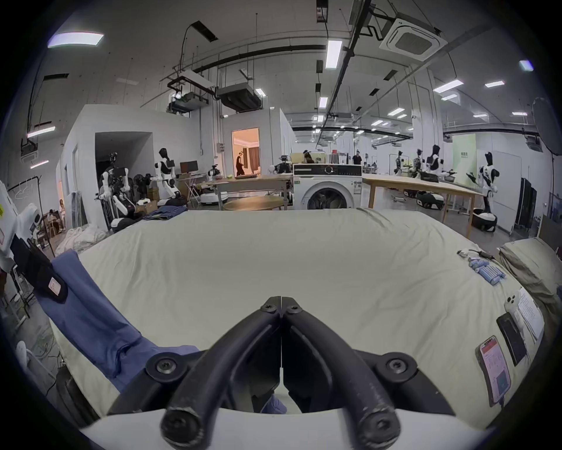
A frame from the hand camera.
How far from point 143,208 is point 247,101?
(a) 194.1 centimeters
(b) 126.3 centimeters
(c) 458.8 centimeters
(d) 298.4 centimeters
c
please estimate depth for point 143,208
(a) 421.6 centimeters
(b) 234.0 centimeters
b
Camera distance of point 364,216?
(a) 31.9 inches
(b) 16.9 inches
a
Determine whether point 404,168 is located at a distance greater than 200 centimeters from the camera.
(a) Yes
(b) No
a
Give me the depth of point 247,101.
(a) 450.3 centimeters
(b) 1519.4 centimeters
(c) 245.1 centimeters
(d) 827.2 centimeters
a
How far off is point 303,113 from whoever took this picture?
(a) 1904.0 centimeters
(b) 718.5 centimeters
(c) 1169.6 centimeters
b
